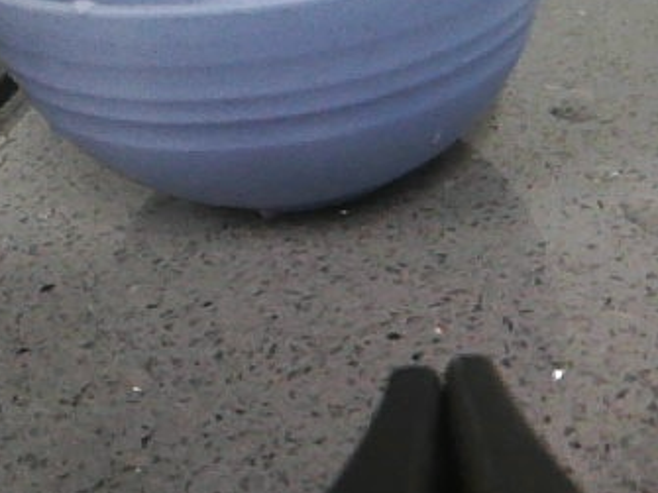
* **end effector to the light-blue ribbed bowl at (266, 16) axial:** 79mm
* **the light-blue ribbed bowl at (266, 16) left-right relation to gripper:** left
